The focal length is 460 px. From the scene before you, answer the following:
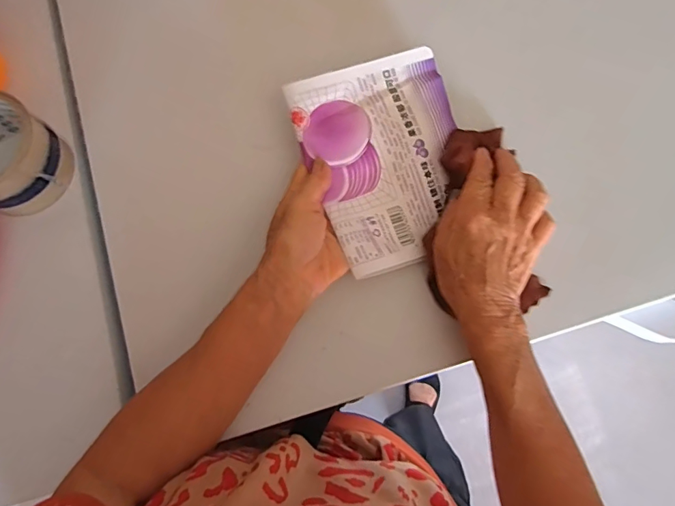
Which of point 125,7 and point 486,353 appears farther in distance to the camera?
point 125,7

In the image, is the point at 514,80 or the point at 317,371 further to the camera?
the point at 514,80

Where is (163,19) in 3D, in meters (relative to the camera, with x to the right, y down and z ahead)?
(-0.181, -0.243, 0.480)

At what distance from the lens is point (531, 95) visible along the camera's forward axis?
2.105 ft

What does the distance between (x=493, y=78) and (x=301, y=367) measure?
19.64 inches

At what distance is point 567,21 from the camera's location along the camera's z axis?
61.8 centimetres

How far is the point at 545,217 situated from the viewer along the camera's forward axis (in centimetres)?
37.3

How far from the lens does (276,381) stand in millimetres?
376

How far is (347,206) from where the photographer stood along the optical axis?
386 millimetres

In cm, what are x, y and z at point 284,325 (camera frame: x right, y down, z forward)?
(-4.0, 5.4, 34.5)

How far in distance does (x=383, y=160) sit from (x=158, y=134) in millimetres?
216

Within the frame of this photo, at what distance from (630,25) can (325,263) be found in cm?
54.7

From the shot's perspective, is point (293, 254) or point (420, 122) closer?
point (293, 254)

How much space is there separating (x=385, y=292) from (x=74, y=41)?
1.291ft

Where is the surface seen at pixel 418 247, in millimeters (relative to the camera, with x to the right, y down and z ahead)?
(68, -4, 389)

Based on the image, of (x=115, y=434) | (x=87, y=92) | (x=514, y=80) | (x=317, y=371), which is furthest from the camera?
(x=514, y=80)

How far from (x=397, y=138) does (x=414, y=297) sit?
13.7 cm

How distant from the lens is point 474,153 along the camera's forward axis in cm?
39.0

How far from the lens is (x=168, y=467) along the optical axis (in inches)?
12.43

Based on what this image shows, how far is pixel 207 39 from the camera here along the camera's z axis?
0.47 m

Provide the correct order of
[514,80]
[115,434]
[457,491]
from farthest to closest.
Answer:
1. [514,80]
2. [457,491]
3. [115,434]

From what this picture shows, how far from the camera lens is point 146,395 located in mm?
330

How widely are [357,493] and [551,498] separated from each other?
0.13 meters
